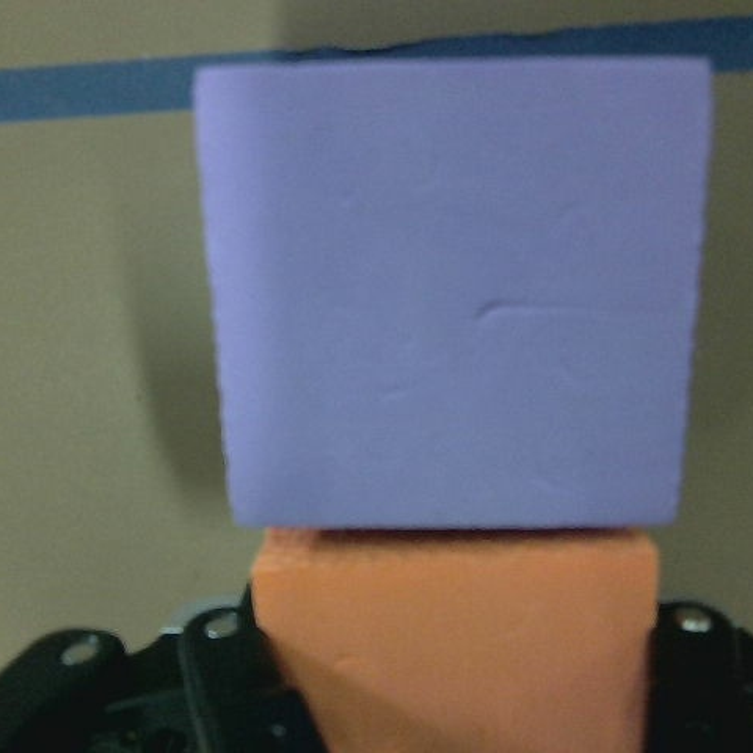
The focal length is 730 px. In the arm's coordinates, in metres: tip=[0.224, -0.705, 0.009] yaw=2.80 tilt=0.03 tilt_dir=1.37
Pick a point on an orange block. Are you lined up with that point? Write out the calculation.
Orange block: pixel (455, 629)
Spot straight below the gripper: (437, 551)
Gap right in the image ≈ 0.000 m
Gap up in the image ≈ 0.016 m, after correcting for the viewing angle (in raw pixels, the point is below the landing spot)
Image right, in the arm's axes = (cos(yaw), sin(yaw)) = (cos(2.80), sin(2.80)) = (-0.942, 0.335)
Image up, in the arm's axes = (-sin(yaw), cos(yaw)) = (-0.335, -0.942)
Move = gap right × image right + gap up × image up = 0.000 × (-0.942, 0.335) + 0.016 × (-0.335, -0.942) = (-0.005, -0.015) m
Goal = tip + move = (0.224, -0.705) + (-0.005, -0.015) = (0.219, -0.720) m
Length of the move = √((-0.005)² + (-0.015)²) = 0.016 m
Lined up (within 0.02 m)? 0.016 < 0.02, so yes
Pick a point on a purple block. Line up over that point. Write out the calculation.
Purple block: pixel (452, 291)
Spot straight below the gripper: (437, 551)
Gap right in the image ≈ -0.001 m
Gap up in the image ≈ 0.063 m
Image right, in the arm's axes = (cos(yaw), sin(yaw)) = (cos(2.80), sin(2.80)) = (-0.942, 0.335)
Image up, in the arm's axes = (-sin(yaw), cos(yaw)) = (-0.335, -0.942)
Move = gap right × image right + gap up × image up = -0.001 × (-0.942, 0.335) + 0.063 × (-0.335, -0.942) = (-0.020, -0.060) m
Goal = tip + move = (0.224, -0.705) + (-0.020, -0.060) = (0.204, -0.765) m
Length of the move = √((-0.020)² + (-0.060)²) = 0.063 m
Lined up before the move (within 0.02 m)? 0.063 ≥ 0.02, so no
